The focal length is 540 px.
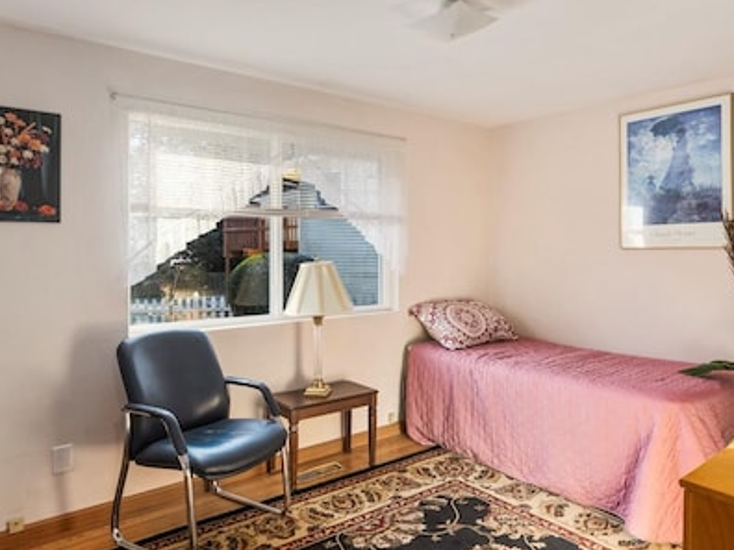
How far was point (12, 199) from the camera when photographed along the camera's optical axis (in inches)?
95.8

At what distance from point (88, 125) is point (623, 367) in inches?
123

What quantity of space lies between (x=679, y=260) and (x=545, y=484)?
1.57 meters

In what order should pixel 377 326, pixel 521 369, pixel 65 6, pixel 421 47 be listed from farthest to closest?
pixel 377 326
pixel 521 369
pixel 421 47
pixel 65 6

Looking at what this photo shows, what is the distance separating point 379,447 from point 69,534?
1.77 metres

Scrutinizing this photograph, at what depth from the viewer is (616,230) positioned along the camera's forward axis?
11.6 ft

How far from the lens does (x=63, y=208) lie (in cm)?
257

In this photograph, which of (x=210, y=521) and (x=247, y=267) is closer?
(x=210, y=521)

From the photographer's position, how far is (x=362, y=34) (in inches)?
97.4

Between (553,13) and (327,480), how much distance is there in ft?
8.64

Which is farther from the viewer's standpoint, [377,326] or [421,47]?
[377,326]

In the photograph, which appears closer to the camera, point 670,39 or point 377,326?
point 670,39

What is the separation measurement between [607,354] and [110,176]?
10.1 ft

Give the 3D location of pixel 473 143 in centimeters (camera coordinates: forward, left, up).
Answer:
(423, -86, 105)

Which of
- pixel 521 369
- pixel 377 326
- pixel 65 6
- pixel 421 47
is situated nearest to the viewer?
pixel 65 6

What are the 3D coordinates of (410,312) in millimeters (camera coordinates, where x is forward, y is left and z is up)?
(3886, -320, -262)

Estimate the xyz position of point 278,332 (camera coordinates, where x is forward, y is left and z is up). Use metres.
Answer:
(3.28, 0.52, -0.34)

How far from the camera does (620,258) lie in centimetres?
352

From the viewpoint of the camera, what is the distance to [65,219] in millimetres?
2578

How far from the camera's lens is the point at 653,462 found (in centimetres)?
244

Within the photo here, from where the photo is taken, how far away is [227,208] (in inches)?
119

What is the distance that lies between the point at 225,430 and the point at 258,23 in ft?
6.17

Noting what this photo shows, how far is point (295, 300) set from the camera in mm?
3140
